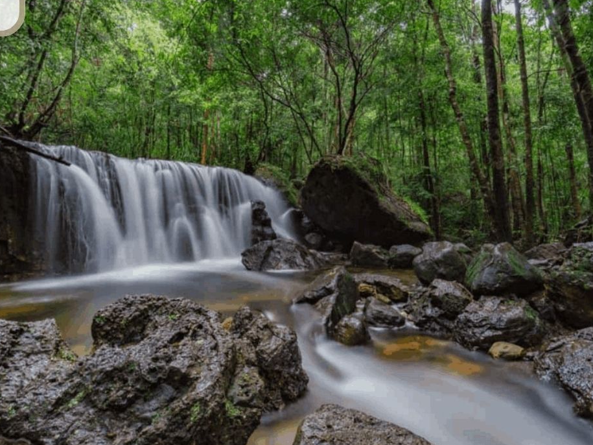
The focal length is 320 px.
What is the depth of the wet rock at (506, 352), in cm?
318.4
